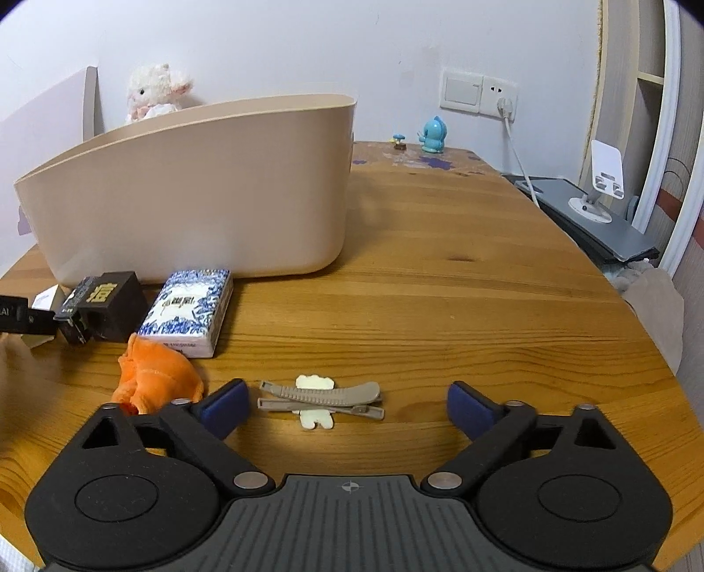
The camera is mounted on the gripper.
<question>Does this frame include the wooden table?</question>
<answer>Yes</answer>
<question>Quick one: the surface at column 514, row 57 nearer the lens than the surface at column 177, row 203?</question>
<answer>No</answer>
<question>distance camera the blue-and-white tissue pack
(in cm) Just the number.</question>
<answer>17.2</answer>
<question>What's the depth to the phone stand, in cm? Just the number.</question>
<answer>40.9</answer>
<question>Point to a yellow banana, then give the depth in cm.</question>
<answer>No yellow banana in view</answer>
